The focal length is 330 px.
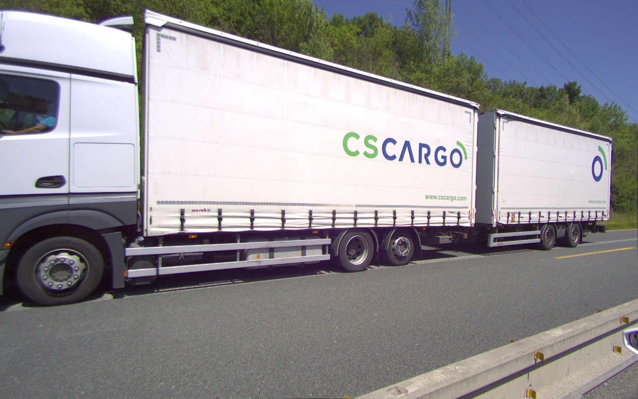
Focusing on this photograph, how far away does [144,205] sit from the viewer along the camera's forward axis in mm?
4811

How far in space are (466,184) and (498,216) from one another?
89.9 inches

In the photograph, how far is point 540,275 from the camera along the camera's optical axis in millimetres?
6644

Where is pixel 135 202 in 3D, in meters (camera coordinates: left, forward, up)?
(2.69, 4.74, -0.01)

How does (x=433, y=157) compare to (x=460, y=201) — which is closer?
(x=433, y=157)

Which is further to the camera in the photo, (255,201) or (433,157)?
(433,157)

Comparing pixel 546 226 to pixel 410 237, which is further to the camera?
pixel 546 226

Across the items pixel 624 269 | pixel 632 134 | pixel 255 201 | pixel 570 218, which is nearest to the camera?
pixel 255 201

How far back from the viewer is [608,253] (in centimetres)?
964

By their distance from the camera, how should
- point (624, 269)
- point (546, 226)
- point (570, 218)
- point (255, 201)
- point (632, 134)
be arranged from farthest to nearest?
point (632, 134) → point (570, 218) → point (546, 226) → point (624, 269) → point (255, 201)

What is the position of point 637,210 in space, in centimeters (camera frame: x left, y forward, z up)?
(-3110, 3215, -86)

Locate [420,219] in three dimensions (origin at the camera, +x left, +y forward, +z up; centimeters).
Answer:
(-233, 771, -40)

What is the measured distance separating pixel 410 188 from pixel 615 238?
12532mm

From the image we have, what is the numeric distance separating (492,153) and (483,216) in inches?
67.9

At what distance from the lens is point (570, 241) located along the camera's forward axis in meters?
12.3

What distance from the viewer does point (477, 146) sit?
28.7 feet

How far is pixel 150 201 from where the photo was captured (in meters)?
4.82

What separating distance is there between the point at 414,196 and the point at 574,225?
8259 millimetres

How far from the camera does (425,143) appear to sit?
7.72 m

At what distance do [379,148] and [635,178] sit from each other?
143 ft

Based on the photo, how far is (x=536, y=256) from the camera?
8924 mm

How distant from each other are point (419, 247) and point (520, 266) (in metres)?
2.26

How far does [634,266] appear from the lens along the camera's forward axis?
303 inches
